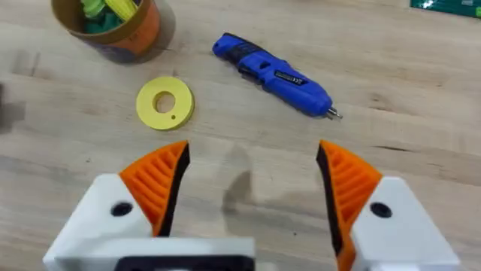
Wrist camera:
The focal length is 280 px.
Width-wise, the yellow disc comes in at 9 cm.
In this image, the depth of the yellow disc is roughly 43 cm.
